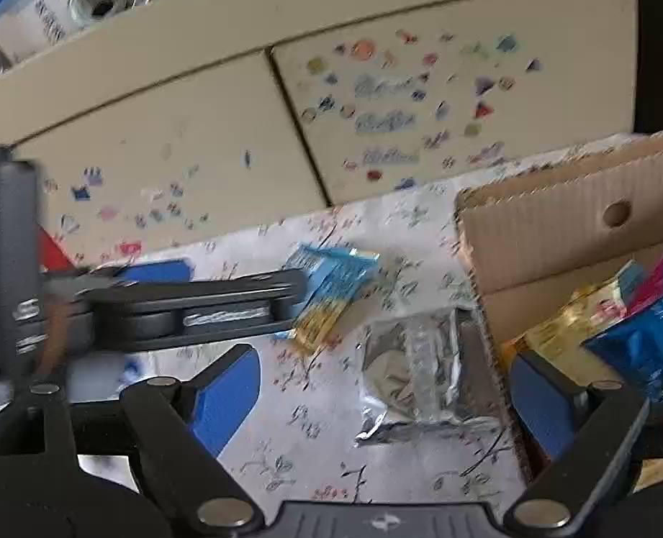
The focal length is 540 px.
From the viewpoint of this photo, the silver packet seen at (423,375) is 0.25 m away.
Measured from the camera, the farther of the point at (267,258) and the point at (535,100) is the point at (267,258).
Out of the point at (447,146) and the point at (182,396), closest to the camera is the point at (182,396).
The point at (620,531) has a depth from the camera of 0.05 m.
Between the silver packet seen at (423,375) and the point at (267,258), the distance is 0.18 m.
The z-distance from the camera to the point at (114,118) is 0.35 m.
The point at (153,165) has a depth from the camera of 0.38 m.
